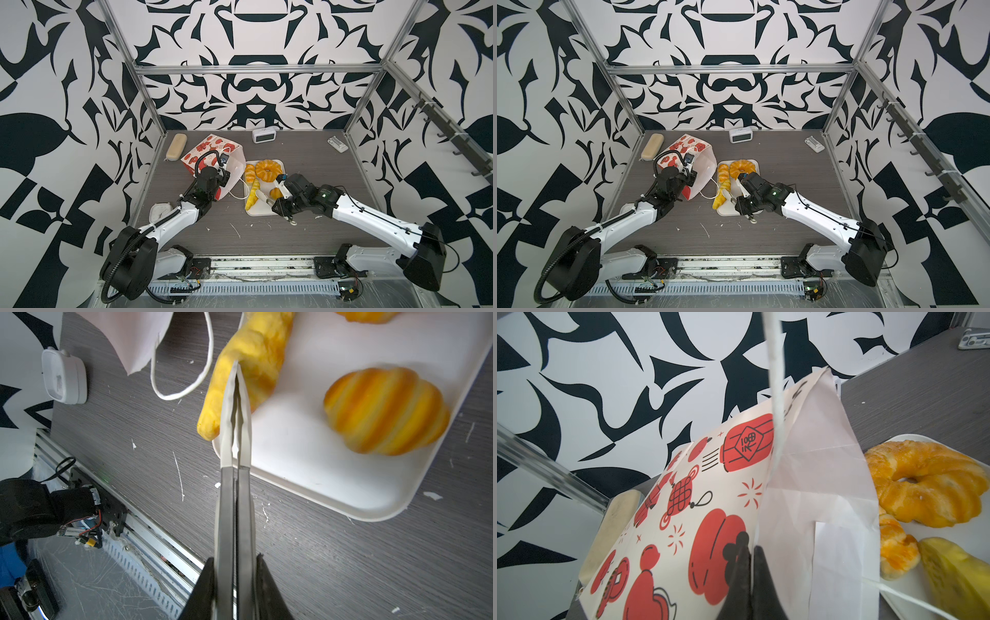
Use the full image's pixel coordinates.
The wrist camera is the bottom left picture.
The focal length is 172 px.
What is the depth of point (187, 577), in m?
0.287
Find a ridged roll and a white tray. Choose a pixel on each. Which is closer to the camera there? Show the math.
Ridged roll: pixel (386, 410), depth ≈ 12.9 cm
White tray: pixel (319, 472), depth ≈ 19.5 cm
Comparison: 12.9 < 19.5
Closer to the camera: ridged roll
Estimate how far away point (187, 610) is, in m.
0.055
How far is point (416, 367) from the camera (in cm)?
15.7
